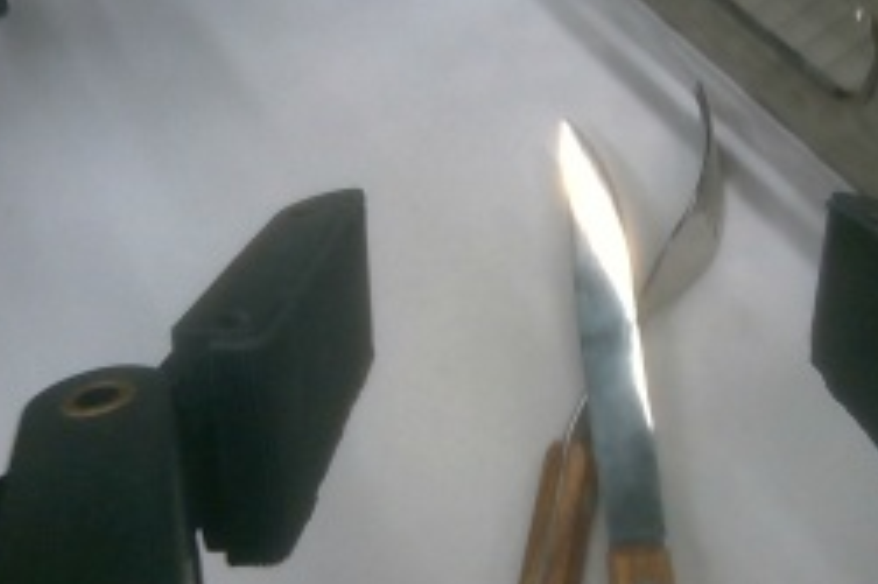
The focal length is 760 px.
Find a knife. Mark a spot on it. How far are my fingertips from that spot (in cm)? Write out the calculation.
Where the fingertips would meet: pixel (583, 233), depth ≈ 11.2 cm
Knife: pixel (641, 568), depth ≈ 15.8 cm
Forward = object depth - fingertip depth = 15.8 - 11.2 = 4.6 cm
Right of the fingertips ≈ 1.6 cm
Down from the fingertips ≈ 7.3 cm
Total distance = √(forward² + right² + down²) = √(4.6² + 1.6² + 7.3²) = 8.8 cm
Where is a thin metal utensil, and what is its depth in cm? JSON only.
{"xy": [568, 477], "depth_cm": 17.0}
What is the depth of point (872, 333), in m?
0.088
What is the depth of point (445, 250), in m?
0.217
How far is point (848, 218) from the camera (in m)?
0.092
